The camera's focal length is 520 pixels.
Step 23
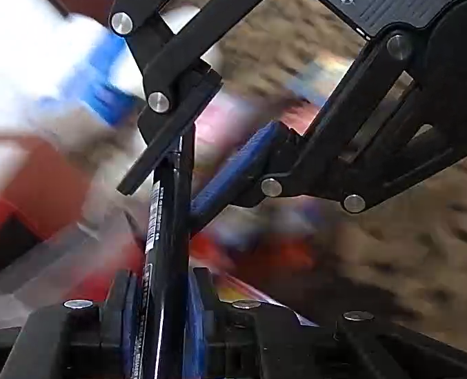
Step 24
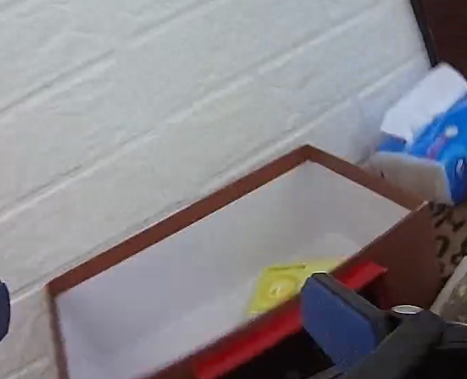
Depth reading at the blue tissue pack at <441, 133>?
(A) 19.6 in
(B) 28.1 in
A
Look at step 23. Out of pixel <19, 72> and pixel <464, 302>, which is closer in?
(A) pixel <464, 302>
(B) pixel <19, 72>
A
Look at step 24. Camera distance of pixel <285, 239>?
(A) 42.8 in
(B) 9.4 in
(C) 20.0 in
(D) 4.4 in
C
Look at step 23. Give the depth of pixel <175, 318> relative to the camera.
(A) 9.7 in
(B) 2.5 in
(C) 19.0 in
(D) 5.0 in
D
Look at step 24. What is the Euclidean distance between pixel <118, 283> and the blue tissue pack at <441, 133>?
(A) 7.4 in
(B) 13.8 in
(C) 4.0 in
B
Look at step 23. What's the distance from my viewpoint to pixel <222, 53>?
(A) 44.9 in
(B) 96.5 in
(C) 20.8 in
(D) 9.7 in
C
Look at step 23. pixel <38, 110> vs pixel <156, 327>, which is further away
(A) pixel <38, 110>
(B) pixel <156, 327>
A
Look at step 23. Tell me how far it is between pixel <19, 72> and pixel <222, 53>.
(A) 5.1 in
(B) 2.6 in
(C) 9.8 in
C
